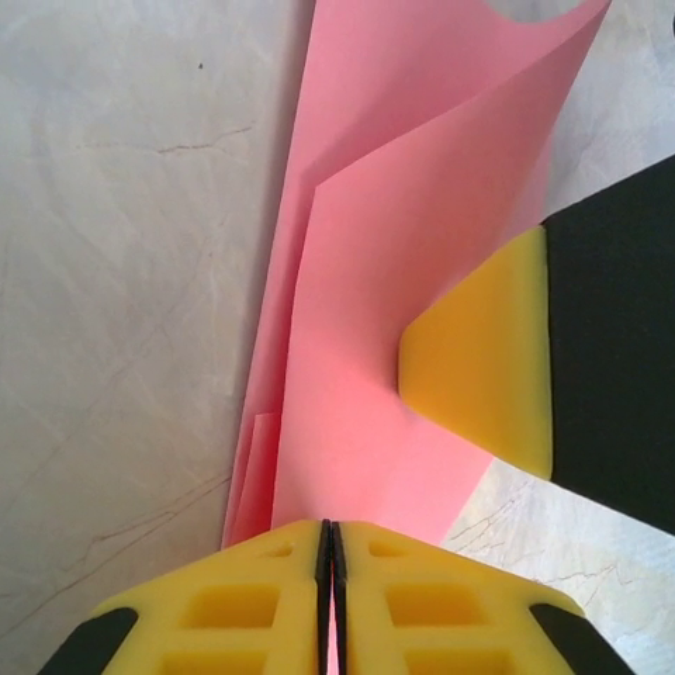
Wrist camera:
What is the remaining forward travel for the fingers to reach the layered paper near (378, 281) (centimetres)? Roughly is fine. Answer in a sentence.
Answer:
The forward distance from the fingertips along the gripper's pointing direction to the layered paper near (378, 281) is 4cm.
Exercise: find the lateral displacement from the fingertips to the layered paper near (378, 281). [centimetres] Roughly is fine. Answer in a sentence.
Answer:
Relative to the jaws, the side-to-side position of the layered paper near (378, 281) is 1cm to the right.
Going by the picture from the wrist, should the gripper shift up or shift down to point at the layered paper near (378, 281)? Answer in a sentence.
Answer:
In the gripper's camera frame, the direction toward the layered paper near (378, 281) is up.
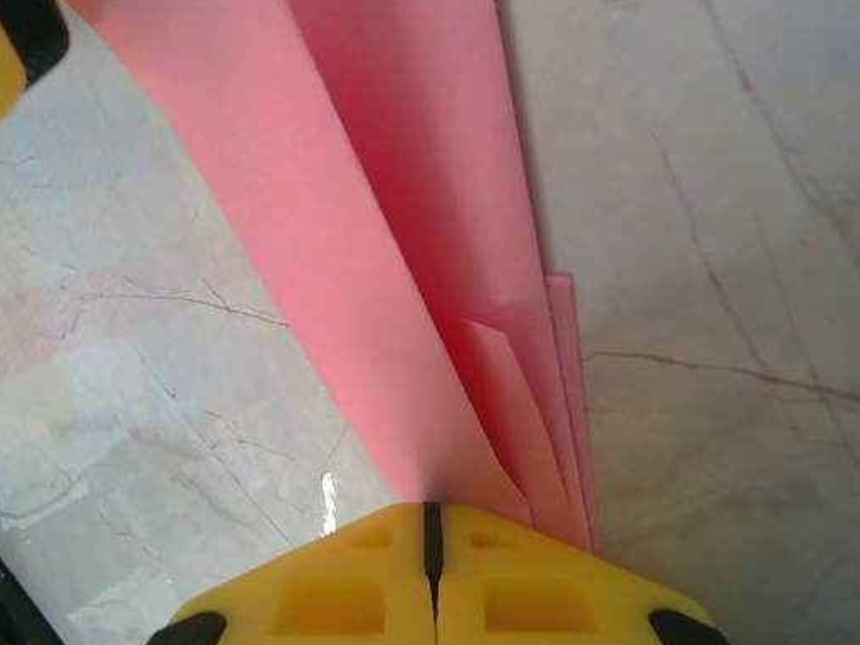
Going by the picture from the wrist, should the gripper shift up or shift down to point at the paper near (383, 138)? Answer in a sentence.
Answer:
In the gripper's camera frame, the direction toward the paper near (383, 138) is up.
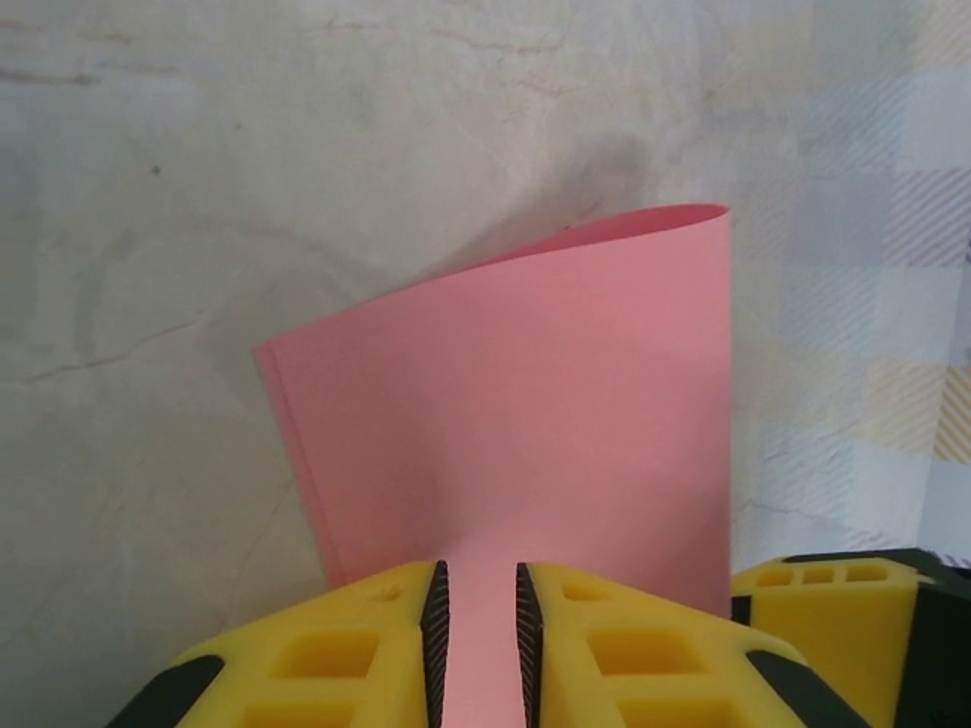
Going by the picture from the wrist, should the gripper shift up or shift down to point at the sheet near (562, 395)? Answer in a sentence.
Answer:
In the gripper's camera frame, the direction toward the sheet near (562, 395) is up.
